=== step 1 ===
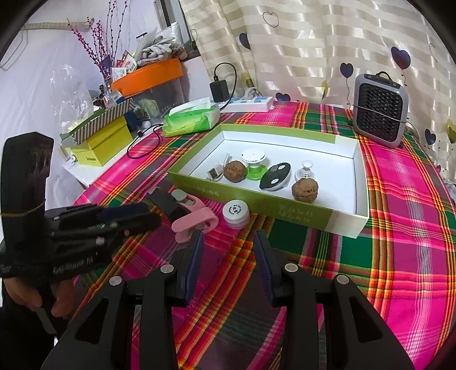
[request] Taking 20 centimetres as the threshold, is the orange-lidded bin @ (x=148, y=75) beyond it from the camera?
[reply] yes
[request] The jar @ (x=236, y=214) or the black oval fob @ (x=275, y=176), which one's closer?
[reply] the jar
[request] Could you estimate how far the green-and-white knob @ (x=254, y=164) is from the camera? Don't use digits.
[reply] twenty-two centimetres
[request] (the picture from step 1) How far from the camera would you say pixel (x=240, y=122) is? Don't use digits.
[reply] thirty-nine centimetres
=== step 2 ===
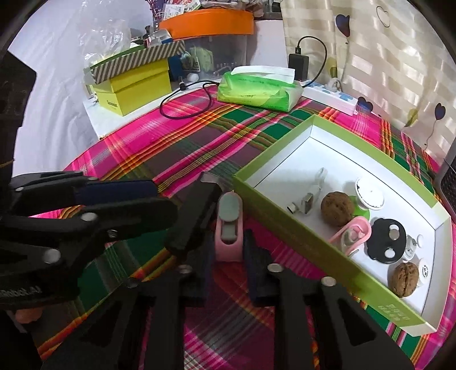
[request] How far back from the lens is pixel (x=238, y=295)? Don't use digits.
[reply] ten centimetres
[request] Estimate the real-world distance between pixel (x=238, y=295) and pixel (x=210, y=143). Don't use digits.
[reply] seventeen centimetres
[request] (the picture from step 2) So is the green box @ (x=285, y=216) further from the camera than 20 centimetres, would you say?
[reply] no
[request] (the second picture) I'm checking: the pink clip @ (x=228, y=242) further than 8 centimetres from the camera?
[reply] yes
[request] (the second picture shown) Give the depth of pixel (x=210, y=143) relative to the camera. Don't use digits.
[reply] twenty-one centimetres
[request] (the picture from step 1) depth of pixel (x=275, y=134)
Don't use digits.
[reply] twenty-seven centimetres
